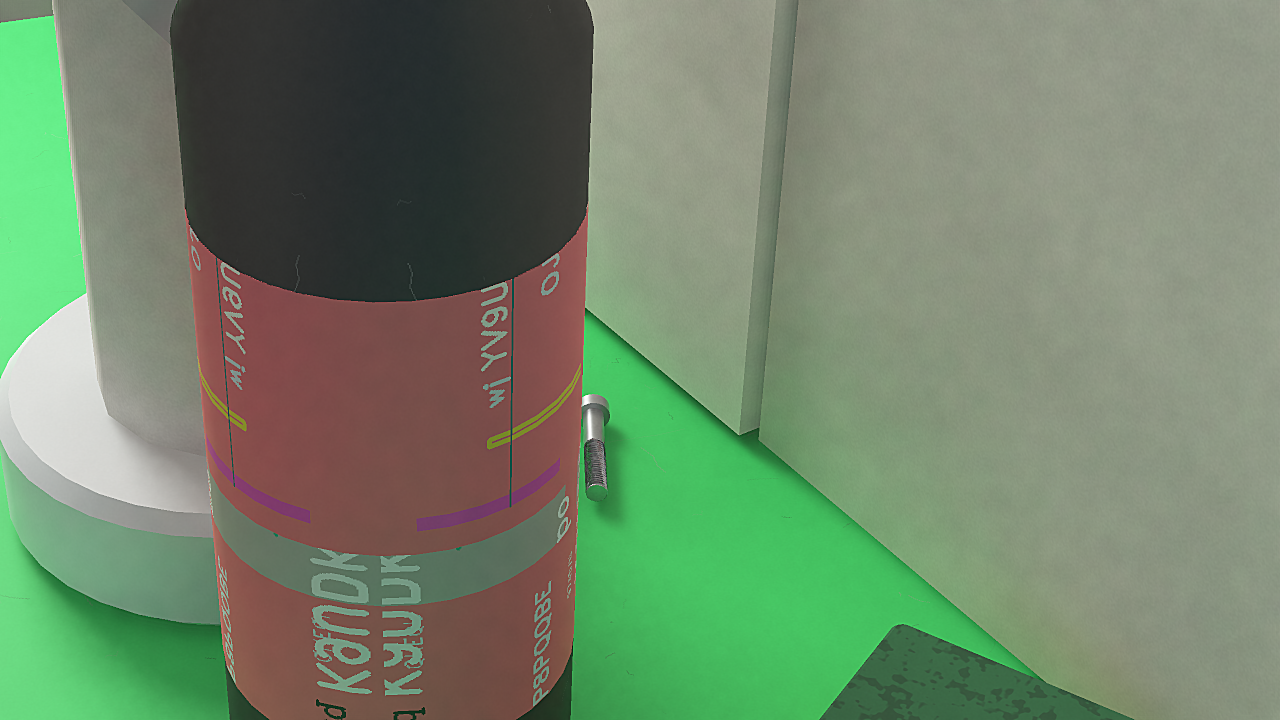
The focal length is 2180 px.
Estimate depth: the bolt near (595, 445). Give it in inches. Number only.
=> 23.2
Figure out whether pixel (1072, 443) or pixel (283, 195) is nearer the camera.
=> pixel (283, 195)
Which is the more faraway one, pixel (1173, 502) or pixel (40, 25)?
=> pixel (40, 25)
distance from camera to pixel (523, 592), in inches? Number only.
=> 17.2
